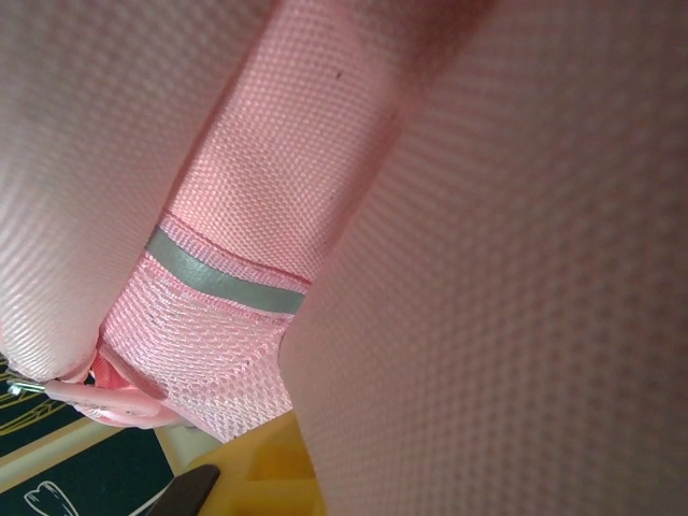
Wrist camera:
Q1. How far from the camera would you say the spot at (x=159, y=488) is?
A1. 627 millimetres

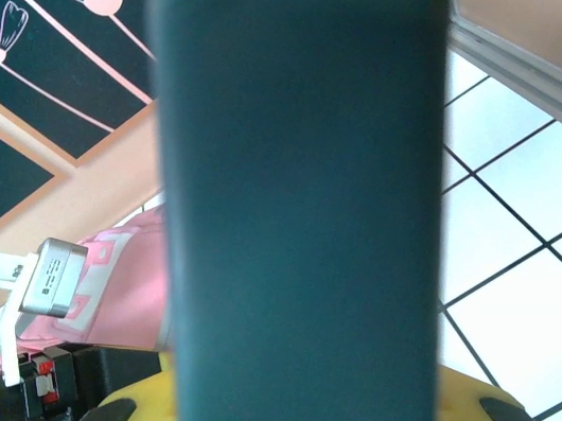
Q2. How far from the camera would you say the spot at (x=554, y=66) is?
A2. 427 millimetres

